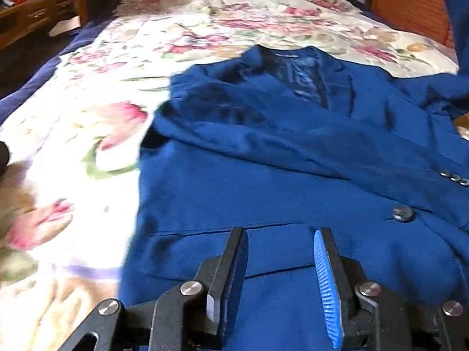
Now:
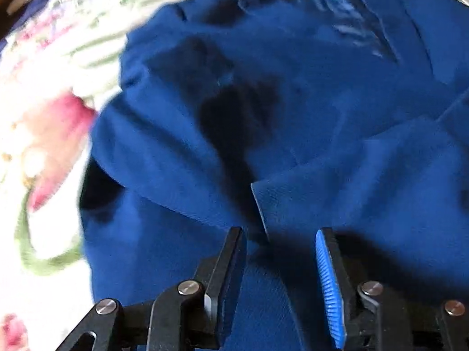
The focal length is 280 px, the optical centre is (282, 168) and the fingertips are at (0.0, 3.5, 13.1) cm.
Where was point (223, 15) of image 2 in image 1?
[230, 77]
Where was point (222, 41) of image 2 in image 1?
[228, 90]
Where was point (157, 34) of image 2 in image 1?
[190, 79]
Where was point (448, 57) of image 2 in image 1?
[365, 112]
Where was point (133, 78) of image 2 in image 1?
[181, 97]
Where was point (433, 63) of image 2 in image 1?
[352, 115]
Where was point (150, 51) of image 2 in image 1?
[187, 86]
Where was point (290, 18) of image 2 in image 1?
[269, 84]
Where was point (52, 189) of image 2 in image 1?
[117, 142]
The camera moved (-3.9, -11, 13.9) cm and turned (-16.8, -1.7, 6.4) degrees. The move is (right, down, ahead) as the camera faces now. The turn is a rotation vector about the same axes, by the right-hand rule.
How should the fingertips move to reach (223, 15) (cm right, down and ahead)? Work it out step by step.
Match in image 1: (230, 77)
Lens distortion: too large to triangulate
Estimated depth ~ 24.5 cm
Right of the camera ~ -5.8 cm
Down from the camera ~ -15.2 cm
Offset = (right, down, depth) - fingertips = (-5.8, -15.2, 24.5) - (0.0, 3.5, 13.1) = (-5.8, -18.7, 11.4) cm
Between the fingers? no
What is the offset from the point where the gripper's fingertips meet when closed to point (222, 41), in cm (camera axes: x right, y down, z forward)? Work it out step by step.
Match in image 1: (228, 90)
Lens distortion: noticeable, but triangulation still works here
Corrected for the turn = (228, 90) rotated by (16.8, 1.7, -6.4) degrees = (215, -1)
Parallax in y = -1 - 41 = -42 px
Pixels from centre = -1 - 168 = -169 px
Depth = (focal length * move down - pixels from centre * move ahead) / parallax = (280 * (-11) - (-169) * 13.9) / (-42) = (-3080 - (-2349.1)) / (-42) = -730.9 / (-42) = 17.4 cm
Right of the camera ~ -4.0 cm
Down from the camera ~ -8.6 cm
Offset = (right, down, depth) - fingertips = (-4.0, -8.6, 17.4) - (0.0, 3.5, 13.1) = (-4.0, -12.1, 4.3) cm
Between the fingers? no
